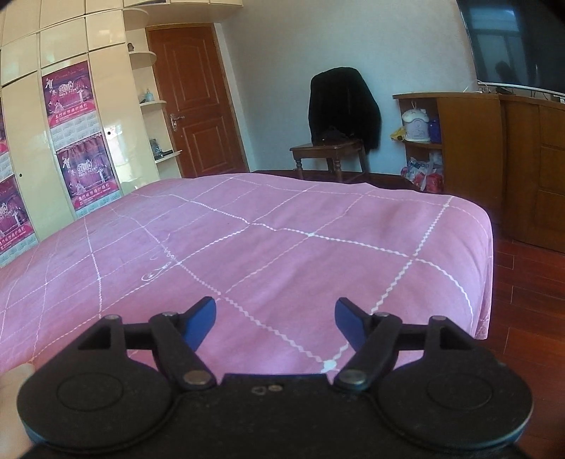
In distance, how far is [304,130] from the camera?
2.699 m

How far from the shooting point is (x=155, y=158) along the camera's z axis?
2.256 meters

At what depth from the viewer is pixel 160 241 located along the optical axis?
1.697ft

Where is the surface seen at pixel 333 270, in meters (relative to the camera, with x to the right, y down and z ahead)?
(0.066, 0.035, 0.292)

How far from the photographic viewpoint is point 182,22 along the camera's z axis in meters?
2.209

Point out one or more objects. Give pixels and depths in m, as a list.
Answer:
- black coat (343, 106): 2.075 m
- bedspread (283, 247): 0.373 m
- brown panelled door (198, 102): 2.747 m

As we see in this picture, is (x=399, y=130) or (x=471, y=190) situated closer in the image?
(x=471, y=190)

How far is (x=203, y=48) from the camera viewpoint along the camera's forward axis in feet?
8.512

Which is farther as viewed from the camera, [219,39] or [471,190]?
[219,39]

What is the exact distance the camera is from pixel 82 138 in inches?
61.81

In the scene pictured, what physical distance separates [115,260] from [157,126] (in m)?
2.418

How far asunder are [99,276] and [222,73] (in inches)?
130.95

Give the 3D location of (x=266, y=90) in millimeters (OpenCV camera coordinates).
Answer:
(-103, -1768, 2754)

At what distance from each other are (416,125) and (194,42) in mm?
2751

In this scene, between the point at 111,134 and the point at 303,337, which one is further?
the point at 111,134

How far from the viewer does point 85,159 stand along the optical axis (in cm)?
163.1

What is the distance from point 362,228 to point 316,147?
1796 millimetres

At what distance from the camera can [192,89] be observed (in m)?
2.652
